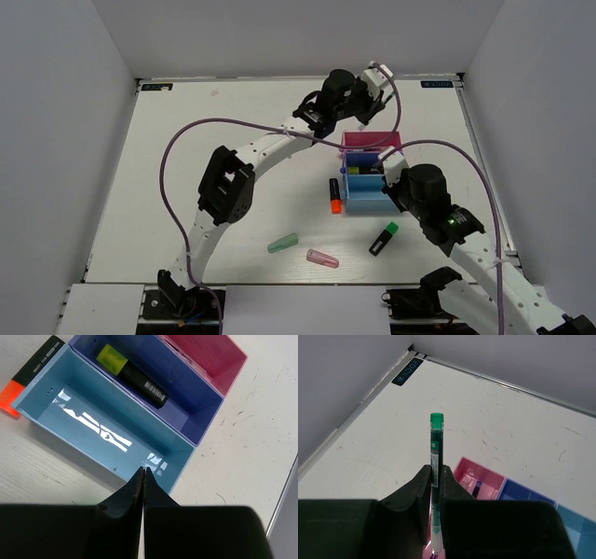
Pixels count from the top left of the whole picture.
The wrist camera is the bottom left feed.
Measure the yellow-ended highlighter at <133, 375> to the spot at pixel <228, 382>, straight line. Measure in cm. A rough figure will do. Best guess: 13 centimeters.
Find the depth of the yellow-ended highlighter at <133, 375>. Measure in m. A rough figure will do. Around 0.26 meters.
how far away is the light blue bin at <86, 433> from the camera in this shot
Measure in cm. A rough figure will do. 25 centimeters from the camera.
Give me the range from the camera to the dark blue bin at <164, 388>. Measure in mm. Depth: 288 millimeters.
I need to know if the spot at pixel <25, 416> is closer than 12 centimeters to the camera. nope
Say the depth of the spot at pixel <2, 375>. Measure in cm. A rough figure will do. The depth is 23 centimeters.
